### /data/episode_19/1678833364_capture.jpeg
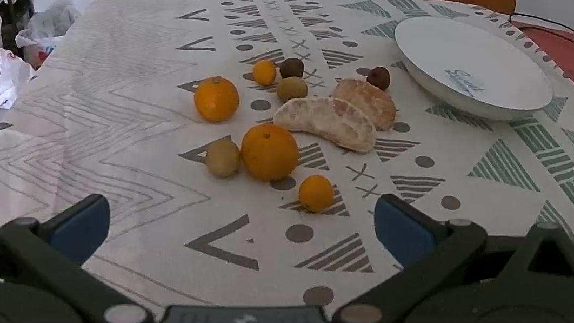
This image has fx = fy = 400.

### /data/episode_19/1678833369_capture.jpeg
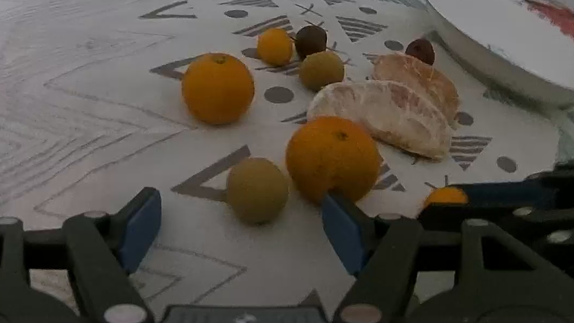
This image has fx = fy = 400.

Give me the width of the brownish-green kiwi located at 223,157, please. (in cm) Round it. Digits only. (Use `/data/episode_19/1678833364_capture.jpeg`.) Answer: 3
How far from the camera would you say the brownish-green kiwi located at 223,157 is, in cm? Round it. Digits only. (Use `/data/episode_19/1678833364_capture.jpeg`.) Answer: 29
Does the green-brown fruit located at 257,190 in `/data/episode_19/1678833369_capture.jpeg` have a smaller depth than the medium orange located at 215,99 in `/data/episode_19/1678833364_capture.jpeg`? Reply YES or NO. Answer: YES
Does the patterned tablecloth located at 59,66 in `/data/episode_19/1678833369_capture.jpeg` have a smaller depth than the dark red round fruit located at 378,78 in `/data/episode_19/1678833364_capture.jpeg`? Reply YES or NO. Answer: YES
